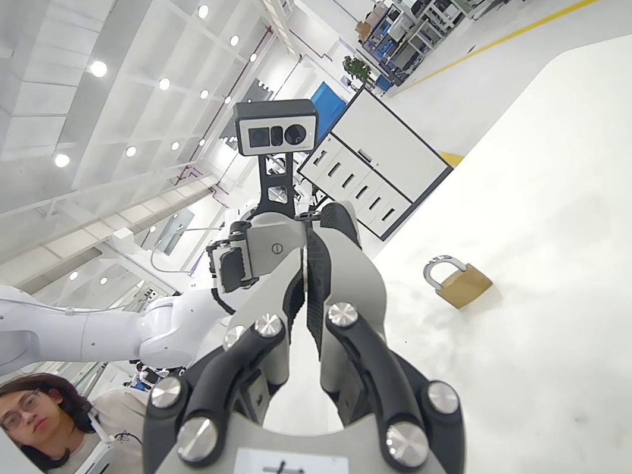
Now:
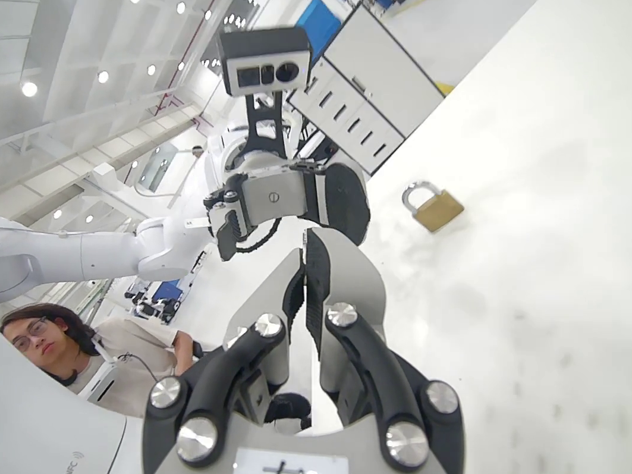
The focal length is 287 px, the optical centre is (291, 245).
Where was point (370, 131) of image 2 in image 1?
[378, 197]
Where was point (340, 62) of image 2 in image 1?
[346, 137]
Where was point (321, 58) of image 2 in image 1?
[329, 134]
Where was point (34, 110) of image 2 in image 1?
[64, 179]
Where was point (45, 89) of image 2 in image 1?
[76, 161]
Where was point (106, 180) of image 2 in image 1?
[124, 244]
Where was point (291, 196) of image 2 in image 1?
moved
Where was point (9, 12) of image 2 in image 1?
[50, 94]
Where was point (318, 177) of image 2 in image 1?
moved
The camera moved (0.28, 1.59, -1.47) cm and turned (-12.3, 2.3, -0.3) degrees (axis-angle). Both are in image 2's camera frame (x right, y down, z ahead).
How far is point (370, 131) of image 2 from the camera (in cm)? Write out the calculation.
Match in image 1: (378, 197)
Lens distortion: small
With the camera's turn undone = (378, 197) rotated by (12.3, -2.3, 0.3) degrees = (371, 132)
Shift in x = 371 − 370 = 1 px, too small to triangulate
Depth by eye ≈ 201.1 cm
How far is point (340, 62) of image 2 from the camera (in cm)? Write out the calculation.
Match in image 1: (346, 137)
Lens distortion: small
With the camera's turn undone = (346, 137) rotated by (12.3, -2.3, 0.3) degrees = (340, 61)
Shift in y = 61 − 62 = -1 px, too small to triangulate
Depth by eye ≈ 178.5 cm
